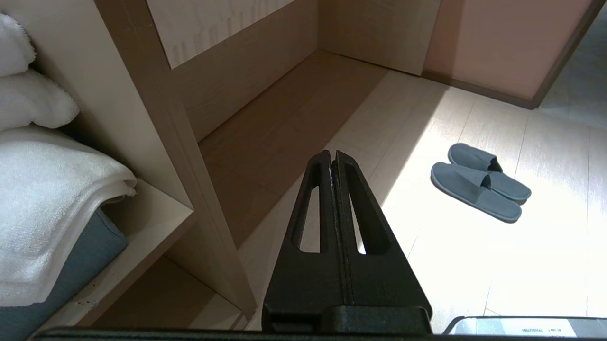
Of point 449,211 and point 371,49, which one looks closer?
point 449,211

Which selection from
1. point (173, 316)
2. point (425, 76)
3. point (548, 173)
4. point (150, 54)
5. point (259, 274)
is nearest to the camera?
point (150, 54)

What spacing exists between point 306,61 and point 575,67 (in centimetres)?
126.0

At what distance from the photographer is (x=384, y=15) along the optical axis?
127.9cm

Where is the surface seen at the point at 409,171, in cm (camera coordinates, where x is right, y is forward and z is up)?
(34.3, 100.2, 0.6)

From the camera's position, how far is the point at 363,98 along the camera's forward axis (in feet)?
4.167

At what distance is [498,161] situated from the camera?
3.371ft

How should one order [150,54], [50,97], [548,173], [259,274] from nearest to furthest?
[150,54] → [50,97] → [259,274] → [548,173]

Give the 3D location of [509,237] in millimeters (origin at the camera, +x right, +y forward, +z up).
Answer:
(562, 838, -176)

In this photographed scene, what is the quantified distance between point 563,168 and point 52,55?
1.312m

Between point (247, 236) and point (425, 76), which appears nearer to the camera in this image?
point (247, 236)

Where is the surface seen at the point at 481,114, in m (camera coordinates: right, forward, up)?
(0.693, 1.199, 0.232)

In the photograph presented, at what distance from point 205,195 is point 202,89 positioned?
0.730 metres

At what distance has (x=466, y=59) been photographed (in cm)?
123.7

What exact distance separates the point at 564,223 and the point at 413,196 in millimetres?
419

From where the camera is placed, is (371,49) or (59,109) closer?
(59,109)

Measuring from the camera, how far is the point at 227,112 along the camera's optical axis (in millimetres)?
1168

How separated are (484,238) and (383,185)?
0.309 m

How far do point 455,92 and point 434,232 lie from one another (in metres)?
0.733

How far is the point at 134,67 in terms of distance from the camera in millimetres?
248

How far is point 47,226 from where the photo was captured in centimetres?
25.7

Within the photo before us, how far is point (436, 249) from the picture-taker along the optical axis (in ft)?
2.681

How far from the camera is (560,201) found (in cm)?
91.4
